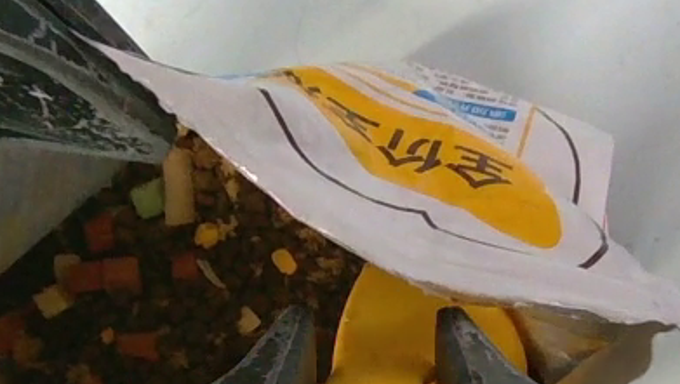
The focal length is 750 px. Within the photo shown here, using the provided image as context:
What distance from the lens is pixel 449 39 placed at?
450 mm

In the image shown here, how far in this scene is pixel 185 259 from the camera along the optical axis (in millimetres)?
310

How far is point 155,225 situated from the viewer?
312mm

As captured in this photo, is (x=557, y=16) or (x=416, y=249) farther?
(x=557, y=16)

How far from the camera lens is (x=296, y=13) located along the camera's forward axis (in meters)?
0.480

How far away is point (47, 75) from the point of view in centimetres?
13.7

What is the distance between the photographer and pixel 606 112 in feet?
1.363

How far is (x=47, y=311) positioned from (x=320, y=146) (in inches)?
7.36

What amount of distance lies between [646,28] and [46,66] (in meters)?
0.373

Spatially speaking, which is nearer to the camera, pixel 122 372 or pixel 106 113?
pixel 106 113

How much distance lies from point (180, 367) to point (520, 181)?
178mm

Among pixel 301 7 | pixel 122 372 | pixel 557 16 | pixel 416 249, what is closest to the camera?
pixel 416 249

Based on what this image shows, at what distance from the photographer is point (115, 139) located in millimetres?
156

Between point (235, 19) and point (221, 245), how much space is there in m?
0.223

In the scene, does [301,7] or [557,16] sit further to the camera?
[301,7]

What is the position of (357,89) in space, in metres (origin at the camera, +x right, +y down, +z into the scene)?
(0.005, -0.027, 0.198)

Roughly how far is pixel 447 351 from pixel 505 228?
0.047 meters

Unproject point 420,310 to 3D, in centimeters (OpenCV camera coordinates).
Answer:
(1.6, 2.4, 14.9)

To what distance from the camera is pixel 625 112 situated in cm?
41.3

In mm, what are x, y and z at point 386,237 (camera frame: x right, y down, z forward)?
(9, 9, 140)

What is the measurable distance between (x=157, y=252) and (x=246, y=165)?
181mm

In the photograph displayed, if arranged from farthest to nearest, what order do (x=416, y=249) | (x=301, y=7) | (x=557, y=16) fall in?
(x=301, y=7)
(x=557, y=16)
(x=416, y=249)

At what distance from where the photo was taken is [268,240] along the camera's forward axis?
31.2 centimetres
